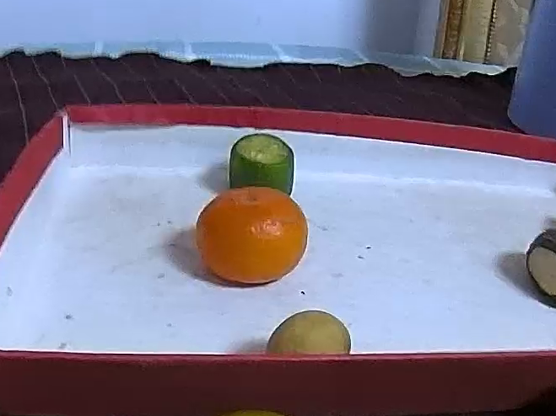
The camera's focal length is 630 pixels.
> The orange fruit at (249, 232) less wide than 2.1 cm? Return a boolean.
False
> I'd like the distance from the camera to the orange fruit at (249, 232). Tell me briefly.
Approximately 23.9 cm.
